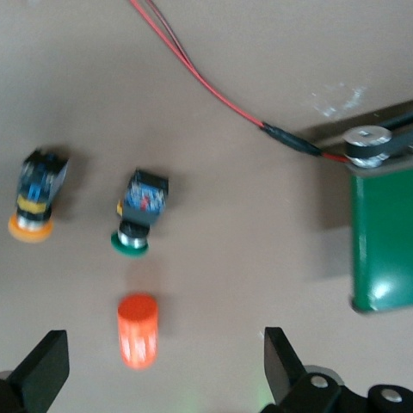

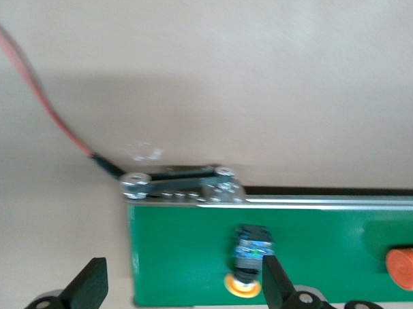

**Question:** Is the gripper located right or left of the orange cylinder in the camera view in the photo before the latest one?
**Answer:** right

